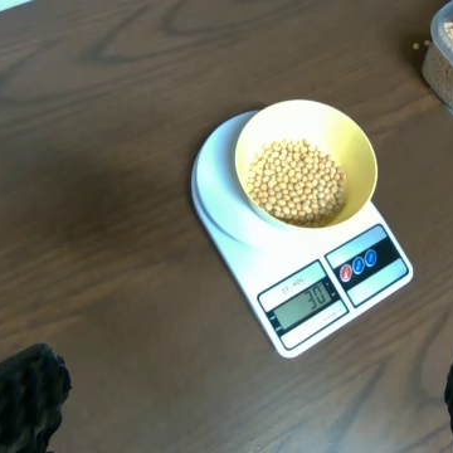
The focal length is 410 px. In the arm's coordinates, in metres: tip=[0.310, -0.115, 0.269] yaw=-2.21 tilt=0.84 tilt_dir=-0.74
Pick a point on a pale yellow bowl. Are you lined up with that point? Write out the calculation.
Pale yellow bowl: at (296, 120)
Going straight down, the gripper lands at: (222, 384)
Error right in the picture ~ 0.056 m
Error up in the picture ~ 0.230 m
Picture right, in the arm's axes = (cos(yaw), sin(yaw)) = (cos(-2.21), sin(-2.21)) = (-0.597, -0.803)
Picture up, in the arm's axes = (-sin(yaw), cos(yaw)) = (0.803, -0.597)
Move = error right * picture right + error up * picture up = 0.056 * (-0.597, -0.803) + 0.230 * (0.803, -0.597) = (0.151, -0.182) m
New position = tip + move = (0.310, -0.115) + (0.151, -0.182) = (0.461, -0.297) m
Length of the move = sqrt(0.151**2 + (-0.182)**2) = 0.236 m
Lined up (within 0.02 m)? 0.236 >= 0.02, so no
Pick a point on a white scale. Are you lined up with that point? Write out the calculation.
White scale: at (315, 276)
Going straight down, the gripper lands at: (222, 384)
Error right in the picture ~ 0.079 m
Error up in the picture ~ 0.092 m
Picture right, in the arm's axes = (cos(yaw), sin(yaw)) = (cos(-2.21), sin(-2.21)) = (-0.597, -0.803)
Picture up, in the arm's axes = (-sin(yaw), cos(yaw)) = (0.803, -0.597)
Move = error right * picture right + error up * picture up = 0.079 * (-0.597, -0.803) + 0.092 * (0.803, -0.597) = (0.027, -0.118) m
New position = tip + move = (0.310, -0.115) + (0.027, -0.118) = (0.337, -0.233) m
Length of the move = sqrt(0.027**2 + (-0.118)**2) = 0.121 m
Lined up (within 0.02 m)? 0.121 >= 0.02, so no
